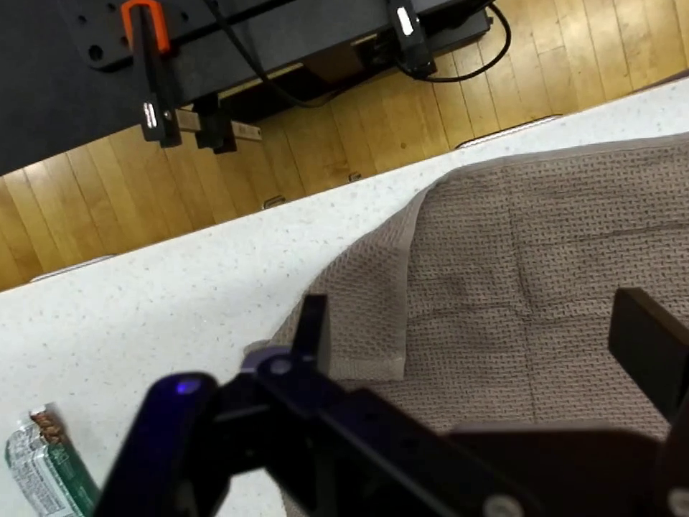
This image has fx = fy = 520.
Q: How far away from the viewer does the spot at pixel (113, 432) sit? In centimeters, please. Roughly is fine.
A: Its depth is about 42 centimeters.
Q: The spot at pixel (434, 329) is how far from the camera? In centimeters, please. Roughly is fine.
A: Depth: 37 centimeters.
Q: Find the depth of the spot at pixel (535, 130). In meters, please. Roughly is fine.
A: The spot at pixel (535, 130) sits about 0.34 meters away.
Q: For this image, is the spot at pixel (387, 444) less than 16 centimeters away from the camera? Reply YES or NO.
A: YES
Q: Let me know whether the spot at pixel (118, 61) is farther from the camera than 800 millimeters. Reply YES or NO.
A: NO
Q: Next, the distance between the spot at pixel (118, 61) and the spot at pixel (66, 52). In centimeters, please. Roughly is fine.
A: I'd say 5 centimeters.
